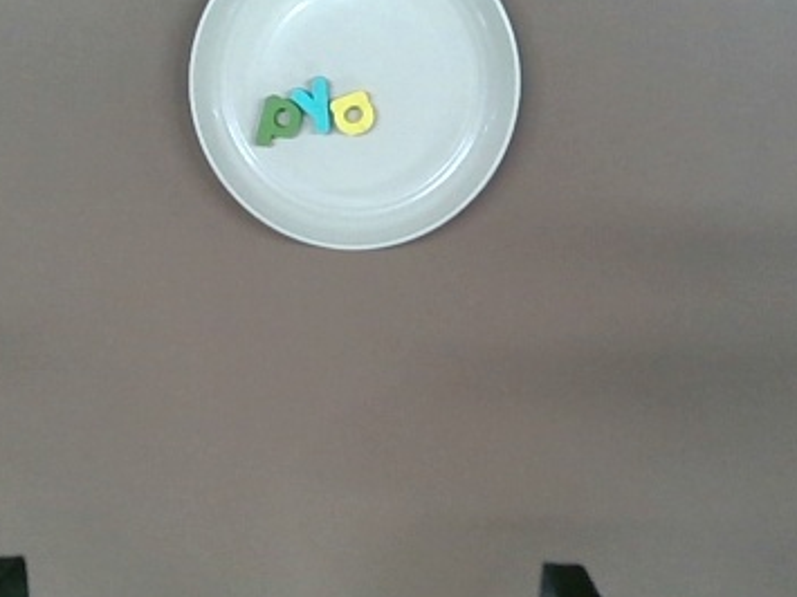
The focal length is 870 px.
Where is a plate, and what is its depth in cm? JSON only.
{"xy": [351, 5], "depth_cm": 52.4}
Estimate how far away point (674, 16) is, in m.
0.53
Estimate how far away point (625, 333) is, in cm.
58.8
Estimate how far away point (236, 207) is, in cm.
56.6
